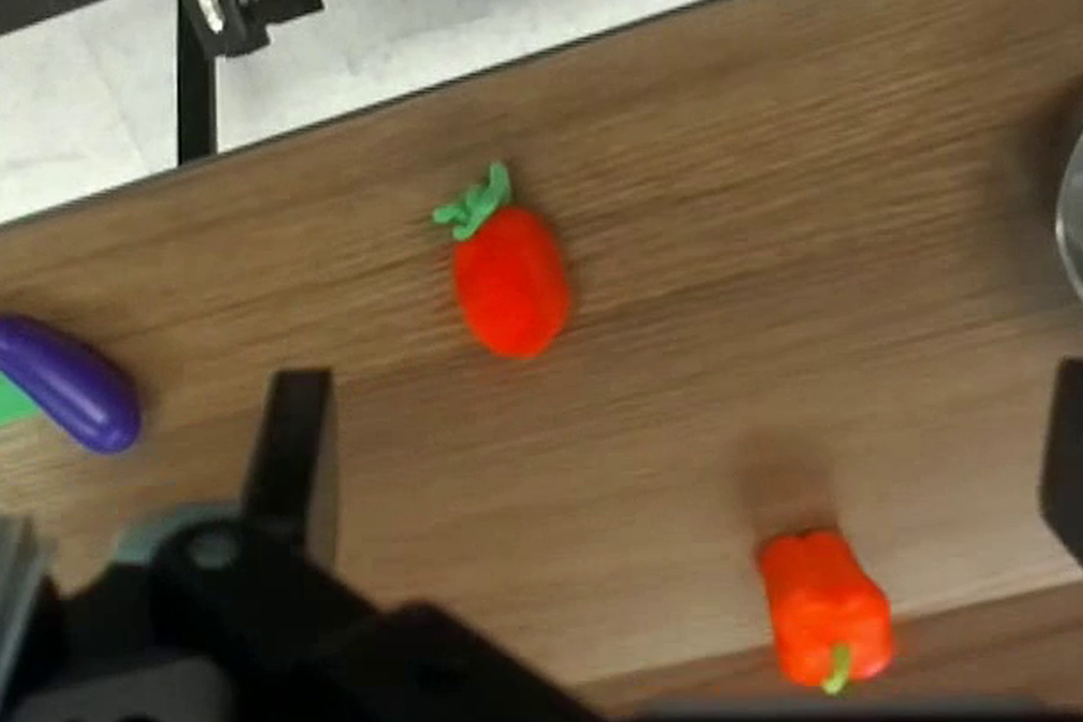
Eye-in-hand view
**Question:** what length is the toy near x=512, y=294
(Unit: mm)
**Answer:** Probably 66 millimeters.

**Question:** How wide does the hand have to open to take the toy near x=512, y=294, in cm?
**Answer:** I'd put it at 4.1 centimeters.

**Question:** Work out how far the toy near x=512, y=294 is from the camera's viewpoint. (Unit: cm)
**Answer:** Roughly 47.9 centimeters from the viewpoint.

